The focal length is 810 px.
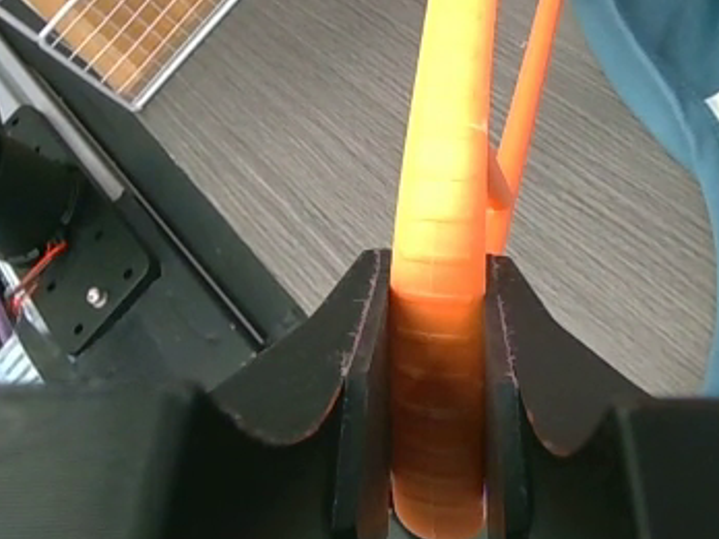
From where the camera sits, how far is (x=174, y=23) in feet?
1.703

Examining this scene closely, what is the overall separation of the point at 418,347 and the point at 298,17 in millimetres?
407

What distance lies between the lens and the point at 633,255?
1.089 feet

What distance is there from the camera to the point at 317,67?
462mm

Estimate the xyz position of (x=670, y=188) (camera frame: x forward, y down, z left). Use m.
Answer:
(0.333, -0.034, -0.133)

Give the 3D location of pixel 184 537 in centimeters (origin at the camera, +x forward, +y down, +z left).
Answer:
(4.2, 1.3, 0.8)

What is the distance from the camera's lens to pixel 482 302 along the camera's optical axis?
0.115 m

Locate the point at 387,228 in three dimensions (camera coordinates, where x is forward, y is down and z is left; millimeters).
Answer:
(400, -21, -14)

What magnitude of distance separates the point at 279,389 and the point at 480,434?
0.040 m

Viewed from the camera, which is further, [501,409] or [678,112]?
[678,112]

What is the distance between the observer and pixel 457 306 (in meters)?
0.114

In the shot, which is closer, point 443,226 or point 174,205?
point 443,226

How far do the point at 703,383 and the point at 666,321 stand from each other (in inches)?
1.11

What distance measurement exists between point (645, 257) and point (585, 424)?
0.275 meters

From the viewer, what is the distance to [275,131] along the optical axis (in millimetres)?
459

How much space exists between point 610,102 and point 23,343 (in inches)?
14.01

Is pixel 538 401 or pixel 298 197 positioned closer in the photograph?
pixel 538 401

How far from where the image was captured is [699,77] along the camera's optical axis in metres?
0.330

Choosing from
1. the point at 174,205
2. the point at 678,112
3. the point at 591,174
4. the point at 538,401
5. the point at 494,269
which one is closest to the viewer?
the point at 538,401

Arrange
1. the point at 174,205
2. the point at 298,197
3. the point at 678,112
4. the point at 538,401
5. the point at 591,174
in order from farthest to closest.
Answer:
the point at 174,205
the point at 298,197
the point at 591,174
the point at 678,112
the point at 538,401

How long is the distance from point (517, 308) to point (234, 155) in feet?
1.235

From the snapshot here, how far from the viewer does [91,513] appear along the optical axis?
1.33 inches

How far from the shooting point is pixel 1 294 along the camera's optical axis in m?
0.524
